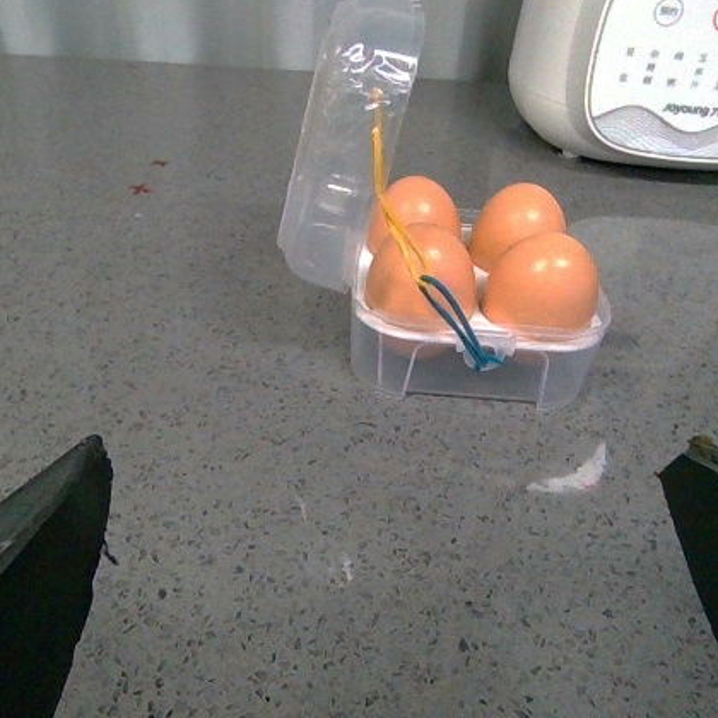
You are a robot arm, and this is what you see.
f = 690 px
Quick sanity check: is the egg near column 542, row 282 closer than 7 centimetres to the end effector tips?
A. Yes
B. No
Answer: B
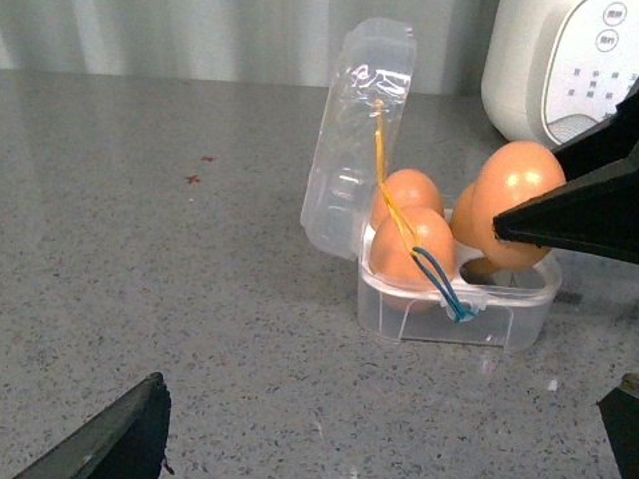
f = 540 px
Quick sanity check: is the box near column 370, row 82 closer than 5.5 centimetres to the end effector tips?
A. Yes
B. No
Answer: B
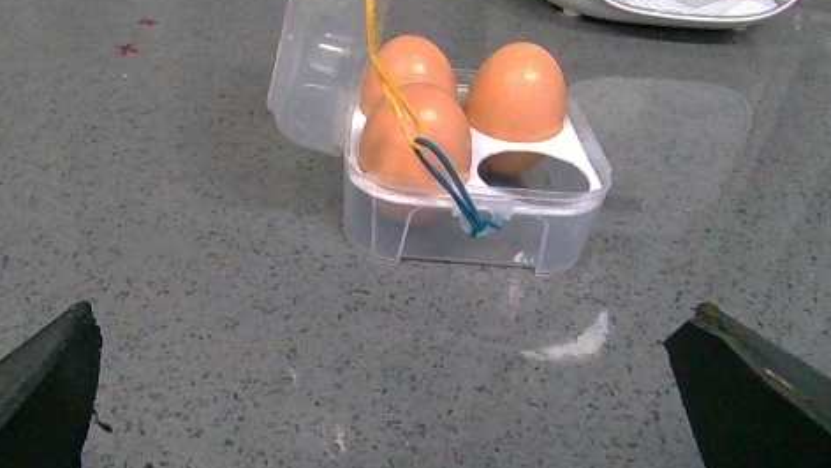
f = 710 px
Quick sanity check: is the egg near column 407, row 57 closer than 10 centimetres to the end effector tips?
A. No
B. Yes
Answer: A
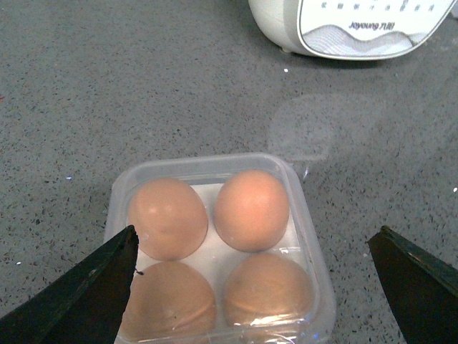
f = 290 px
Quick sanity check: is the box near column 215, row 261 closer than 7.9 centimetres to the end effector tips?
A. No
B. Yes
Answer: B
